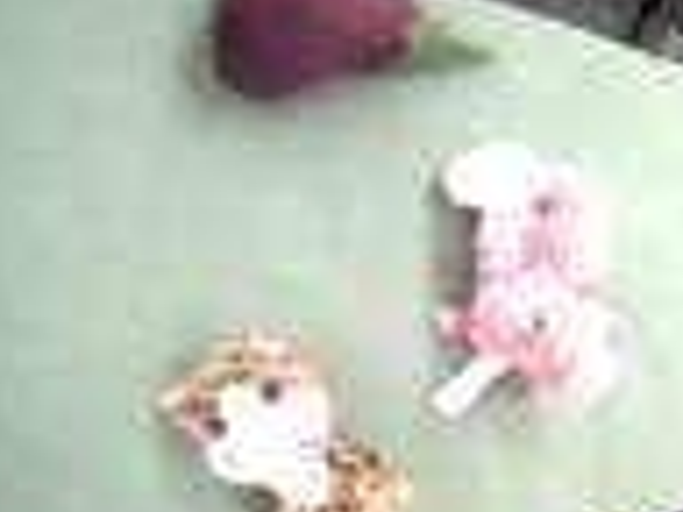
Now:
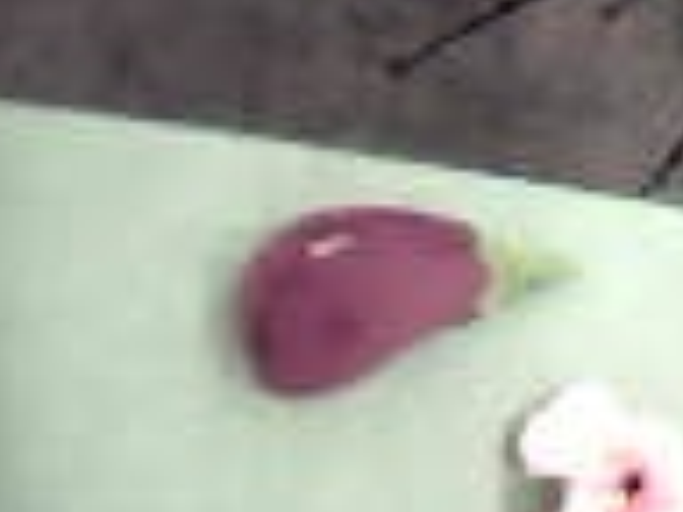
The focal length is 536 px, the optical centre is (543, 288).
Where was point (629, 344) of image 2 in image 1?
[547, 129]
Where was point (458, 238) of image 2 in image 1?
out of view
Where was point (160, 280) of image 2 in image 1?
[153, 25]
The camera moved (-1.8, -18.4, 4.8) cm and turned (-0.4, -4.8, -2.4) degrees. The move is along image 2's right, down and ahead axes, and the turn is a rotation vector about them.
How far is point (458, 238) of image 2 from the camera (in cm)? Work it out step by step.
Same point in image 1: out of view, so can't triangulate
Depth by eye ≈ 29.8 cm
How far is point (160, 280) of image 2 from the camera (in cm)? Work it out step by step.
Same point in image 1: (153, 25)
Lens distortion: too large to triangulate
Depth by eye ≈ 25.4 cm
